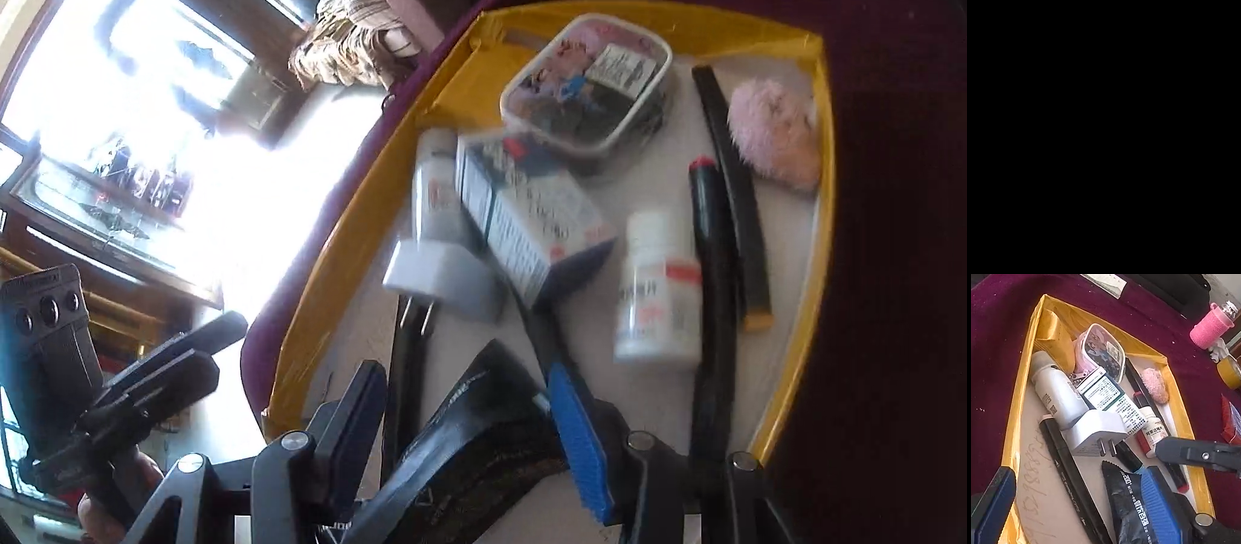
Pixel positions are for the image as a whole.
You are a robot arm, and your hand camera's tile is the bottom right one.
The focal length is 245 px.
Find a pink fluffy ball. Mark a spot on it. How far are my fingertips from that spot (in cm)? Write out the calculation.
Where the fingertips would meet: pixel (1075, 473), depth ≈ 13.1 cm
Pink fluffy ball: pixel (1155, 383), depth ≈ 32.9 cm
Forward = object depth − fingertip depth = 32.9 − 13.1 = 19.8 cm
Right of the fingertips ≈ 11.1 cm
Down from the fingertips ≈ -7.1 cm
Distance = √(forward² + right² + down²) = √(19.8² + 11.1² + (-7.1)²) = 23.8 cm
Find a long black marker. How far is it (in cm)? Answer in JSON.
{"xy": [1076, 491], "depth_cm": 19.3}
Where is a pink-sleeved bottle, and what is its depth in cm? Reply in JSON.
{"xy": [1213, 327], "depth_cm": 62.4}
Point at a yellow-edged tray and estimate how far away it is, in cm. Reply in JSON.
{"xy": [1018, 419], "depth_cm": 16.5}
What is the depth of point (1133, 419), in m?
0.25
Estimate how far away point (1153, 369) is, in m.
0.37
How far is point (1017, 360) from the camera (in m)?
0.26
